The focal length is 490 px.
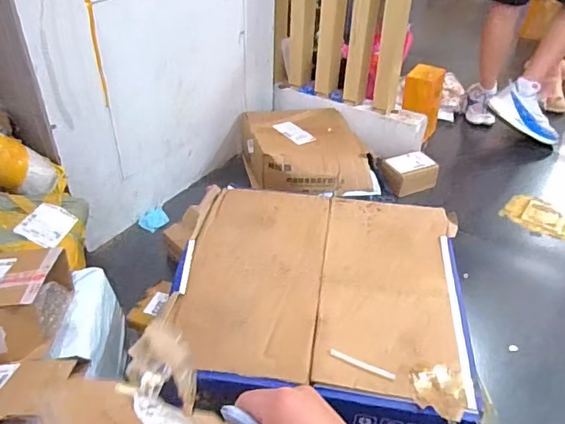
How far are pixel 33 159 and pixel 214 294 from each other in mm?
556

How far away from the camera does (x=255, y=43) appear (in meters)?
1.690

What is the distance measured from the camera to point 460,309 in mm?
873

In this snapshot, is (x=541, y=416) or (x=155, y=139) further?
(x=155, y=139)

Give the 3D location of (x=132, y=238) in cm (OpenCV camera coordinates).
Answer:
(-47.5, 8.5, 152.5)

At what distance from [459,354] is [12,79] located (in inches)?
44.63

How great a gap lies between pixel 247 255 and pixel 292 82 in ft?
3.750

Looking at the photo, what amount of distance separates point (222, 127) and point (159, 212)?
37.0cm

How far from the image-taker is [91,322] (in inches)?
33.71

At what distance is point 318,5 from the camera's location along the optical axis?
173.9 centimetres

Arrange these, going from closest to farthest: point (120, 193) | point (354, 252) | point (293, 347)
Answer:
point (293, 347) → point (354, 252) → point (120, 193)

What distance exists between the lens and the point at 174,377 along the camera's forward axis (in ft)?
1.793

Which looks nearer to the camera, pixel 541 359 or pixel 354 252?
pixel 354 252

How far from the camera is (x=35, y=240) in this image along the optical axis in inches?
37.77

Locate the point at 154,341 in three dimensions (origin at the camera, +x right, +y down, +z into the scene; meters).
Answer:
(-0.142, 0.143, 0.539)

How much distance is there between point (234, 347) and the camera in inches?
31.12

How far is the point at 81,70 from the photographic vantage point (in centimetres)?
113.6

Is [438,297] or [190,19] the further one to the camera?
[190,19]

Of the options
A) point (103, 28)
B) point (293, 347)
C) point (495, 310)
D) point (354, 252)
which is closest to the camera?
point (293, 347)

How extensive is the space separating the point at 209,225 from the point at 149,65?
1.767ft

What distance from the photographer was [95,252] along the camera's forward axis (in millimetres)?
1474

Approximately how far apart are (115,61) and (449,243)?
0.892 m

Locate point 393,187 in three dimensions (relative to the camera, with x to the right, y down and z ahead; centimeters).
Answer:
(35.9, -8.0, 163.0)
